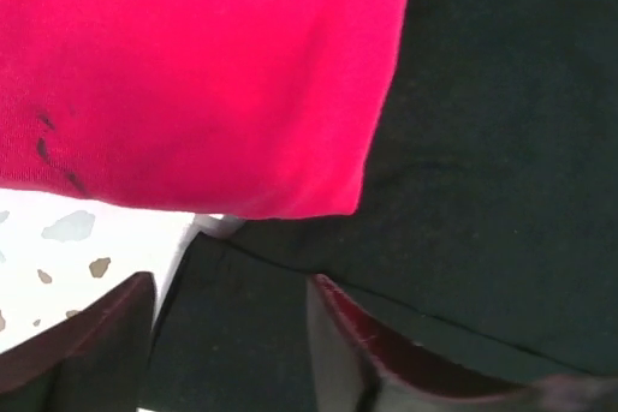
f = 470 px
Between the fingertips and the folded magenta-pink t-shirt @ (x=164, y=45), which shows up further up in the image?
The folded magenta-pink t-shirt @ (x=164, y=45).
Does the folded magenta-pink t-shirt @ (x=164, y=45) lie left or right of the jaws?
Left.
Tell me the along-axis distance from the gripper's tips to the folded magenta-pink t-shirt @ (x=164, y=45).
Approximately 4.3 cm.
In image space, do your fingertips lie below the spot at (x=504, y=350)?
No.
